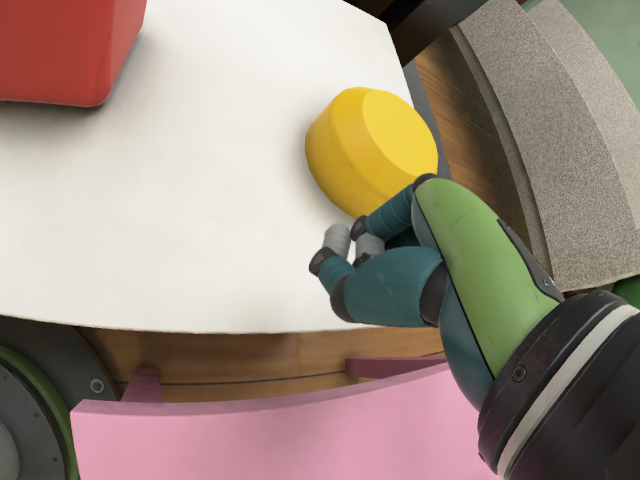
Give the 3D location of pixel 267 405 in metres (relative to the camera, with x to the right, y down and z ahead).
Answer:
(-0.035, 0.109, 0.184)

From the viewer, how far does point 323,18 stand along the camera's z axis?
0.40 m

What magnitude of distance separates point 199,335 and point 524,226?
5.888 feet

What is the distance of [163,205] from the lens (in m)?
0.21

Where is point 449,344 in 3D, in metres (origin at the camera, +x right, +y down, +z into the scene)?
(0.037, 0.029, 0.079)

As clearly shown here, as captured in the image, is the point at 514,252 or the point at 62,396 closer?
the point at 514,252

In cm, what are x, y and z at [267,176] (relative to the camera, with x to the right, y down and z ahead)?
(-4.7, -5.6, 26.9)

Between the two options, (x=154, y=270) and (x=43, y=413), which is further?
(x=43, y=413)

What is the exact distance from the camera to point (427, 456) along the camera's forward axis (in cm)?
22.2

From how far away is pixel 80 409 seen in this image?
121mm

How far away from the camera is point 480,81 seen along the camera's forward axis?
1.27 m

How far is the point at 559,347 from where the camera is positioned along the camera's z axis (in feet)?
0.16

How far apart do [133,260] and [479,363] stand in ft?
0.70

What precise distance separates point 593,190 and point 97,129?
1284 millimetres

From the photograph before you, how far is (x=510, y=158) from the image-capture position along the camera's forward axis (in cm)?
113.7

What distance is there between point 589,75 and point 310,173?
227.9 cm

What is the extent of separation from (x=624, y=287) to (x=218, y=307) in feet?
6.27

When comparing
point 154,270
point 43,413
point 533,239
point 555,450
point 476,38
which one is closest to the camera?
point 555,450

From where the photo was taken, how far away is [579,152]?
0.83 meters

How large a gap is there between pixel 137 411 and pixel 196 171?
0.18 meters

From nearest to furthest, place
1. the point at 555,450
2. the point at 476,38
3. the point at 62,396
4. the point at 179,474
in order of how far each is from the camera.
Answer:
the point at 555,450
the point at 179,474
the point at 62,396
the point at 476,38

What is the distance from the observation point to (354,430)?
197mm
